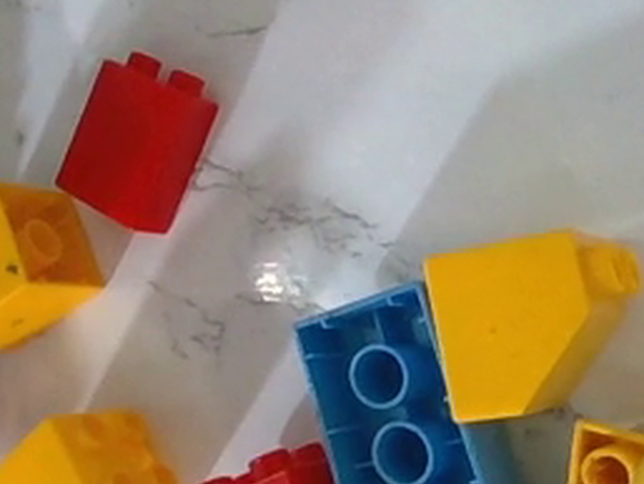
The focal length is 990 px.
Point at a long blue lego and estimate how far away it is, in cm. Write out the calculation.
Position in the image: (412, 452)
Edge pixels: (337, 483), (501, 438)
Size in pixels = √((501 − 337)² + (483 − 438)²) = 170 px
Actual size ≈ 3.5 cm
Distance from the camera = focal length × actual size / size in pixels = 990 × 3.5 / 170 = 20.4 cm
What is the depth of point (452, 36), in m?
0.231
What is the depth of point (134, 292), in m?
0.270
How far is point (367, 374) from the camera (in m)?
0.208
